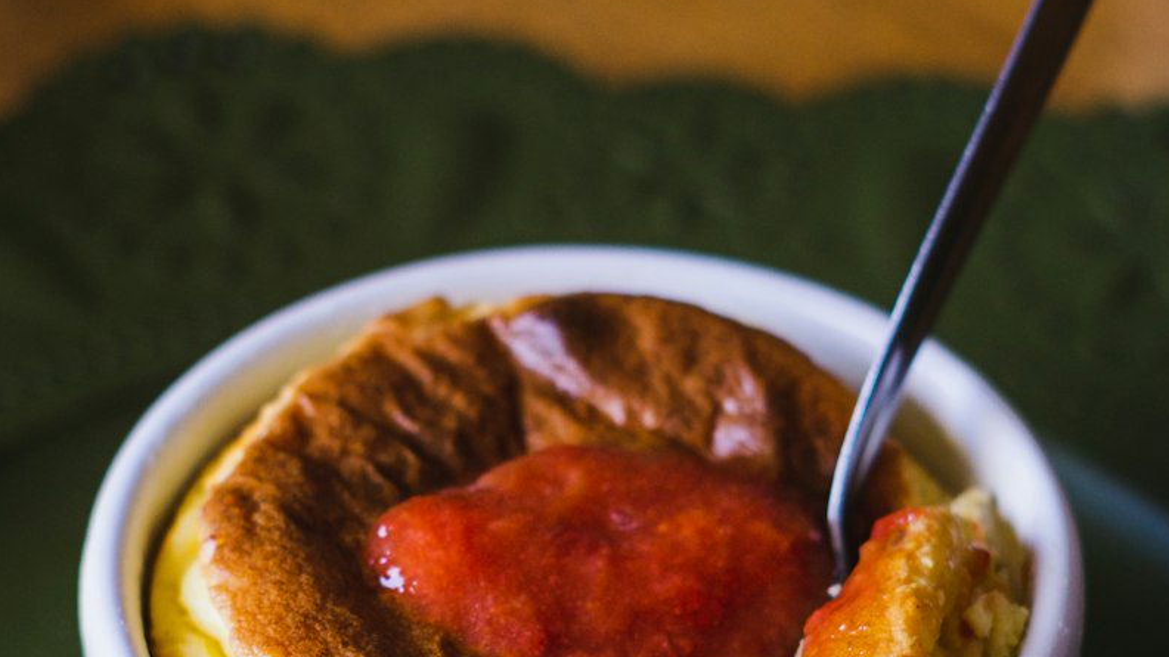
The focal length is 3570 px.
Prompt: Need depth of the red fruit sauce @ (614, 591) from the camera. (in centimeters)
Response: 32.4 cm

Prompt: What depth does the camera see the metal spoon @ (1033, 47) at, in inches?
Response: 13.0 in

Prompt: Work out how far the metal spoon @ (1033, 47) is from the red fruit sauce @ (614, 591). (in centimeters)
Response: 6.4 cm

